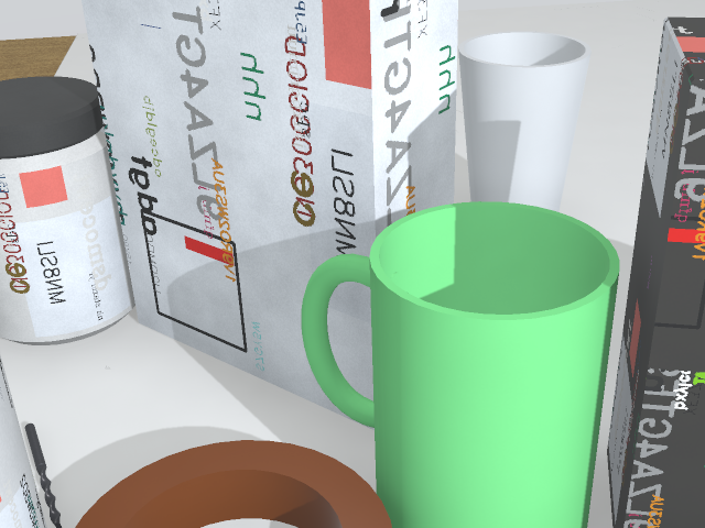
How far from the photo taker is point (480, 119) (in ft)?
1.626

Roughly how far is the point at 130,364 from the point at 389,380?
0.183 meters

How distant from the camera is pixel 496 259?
1.085 ft

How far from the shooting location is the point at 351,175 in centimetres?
32.7

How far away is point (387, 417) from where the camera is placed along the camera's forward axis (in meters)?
0.299

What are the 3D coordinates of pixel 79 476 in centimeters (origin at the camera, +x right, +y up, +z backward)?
(-10.9, -8.5, -36.2)

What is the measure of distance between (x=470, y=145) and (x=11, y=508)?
13.18 inches

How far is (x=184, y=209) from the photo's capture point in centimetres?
39.7

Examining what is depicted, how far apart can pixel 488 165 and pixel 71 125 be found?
22.7 cm

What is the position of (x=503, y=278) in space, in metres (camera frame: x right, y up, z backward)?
(0.056, -0.006, -0.334)

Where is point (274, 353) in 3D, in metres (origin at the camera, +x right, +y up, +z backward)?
(-0.034, -0.040, -0.400)

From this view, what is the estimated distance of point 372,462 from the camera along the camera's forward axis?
36.3 cm

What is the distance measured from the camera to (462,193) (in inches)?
23.08

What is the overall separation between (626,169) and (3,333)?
15.96 inches

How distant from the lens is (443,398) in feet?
0.898

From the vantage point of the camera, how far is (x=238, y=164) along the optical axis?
363 mm
